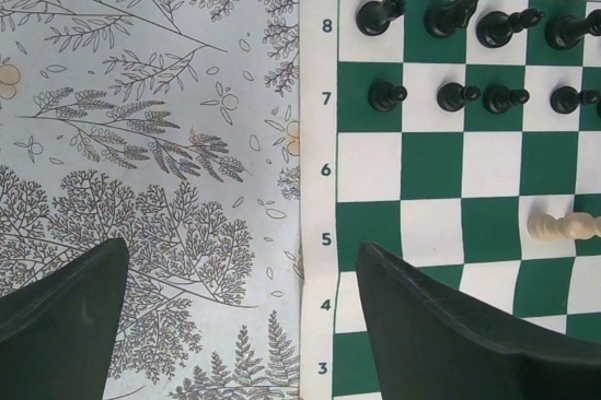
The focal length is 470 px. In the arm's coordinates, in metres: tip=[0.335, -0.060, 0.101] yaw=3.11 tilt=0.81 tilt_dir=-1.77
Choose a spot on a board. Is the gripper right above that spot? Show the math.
Board: at (427, 180)
Spot straight below the gripper: (213, 213)
Error right in the image ~ 0.119 m
Error up in the image ~ 0.017 m
Image right, in the arm's axes = (cos(yaw), sin(yaw)) = (cos(3.11), sin(3.11)) = (-1.000, 0.032)
Image up, in the arm's axes = (-sin(yaw), cos(yaw)) = (-0.032, -1.000)
Move = error right * image right + error up * image up = 0.119 * (-1.000, 0.032) + 0.017 * (-0.032, -1.000) = (-0.120, -0.013) m
New position = tip + move = (0.335, -0.060) + (-0.120, -0.013) = (0.215, -0.073) m
Length of the move = sqrt((-0.120)**2 + (-0.013)**2) = 0.121 m
Lined up (within 0.02 m)? 0.121 >= 0.02, so no
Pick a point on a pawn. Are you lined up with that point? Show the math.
Pawn: at (501, 98)
Spot straight below the gripper: (213, 213)
Error right in the image ~ 0.156 m
Error up in the image ~ 0.062 m
Image right, in the arm's axes = (cos(yaw), sin(yaw)) = (cos(3.11), sin(3.11)) = (-1.000, 0.032)
Image up, in the arm's axes = (-sin(yaw), cos(yaw)) = (-0.032, -1.000)
Move = error right * image right + error up * image up = 0.156 * (-1.000, 0.032) + 0.062 * (-0.032, -1.000) = (-0.158, -0.057) m
New position = tip + move = (0.335, -0.060) + (-0.158, -0.057) = (0.177, -0.117) m
Length of the move = sqrt((-0.158)**2 + (-0.057)**2) = 0.168 m
Lined up (within 0.02 m)? 0.168 >= 0.02, so no
